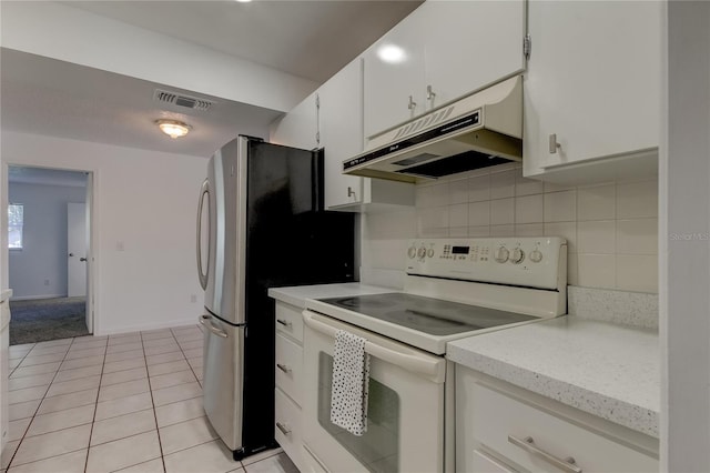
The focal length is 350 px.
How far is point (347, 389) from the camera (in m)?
1.17
